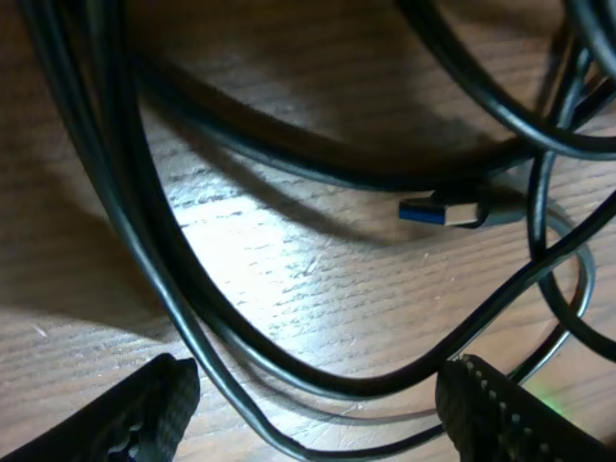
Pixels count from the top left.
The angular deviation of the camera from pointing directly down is 40 deg.
